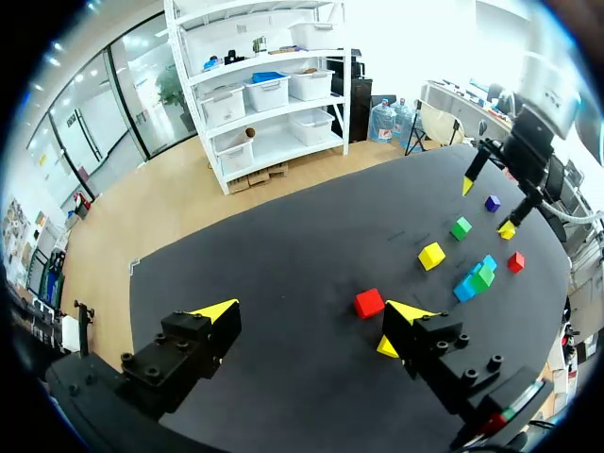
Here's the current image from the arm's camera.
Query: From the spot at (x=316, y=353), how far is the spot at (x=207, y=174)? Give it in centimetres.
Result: around 198 cm
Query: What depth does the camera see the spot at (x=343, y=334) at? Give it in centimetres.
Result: around 24 cm
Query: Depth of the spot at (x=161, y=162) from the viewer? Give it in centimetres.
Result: around 206 cm
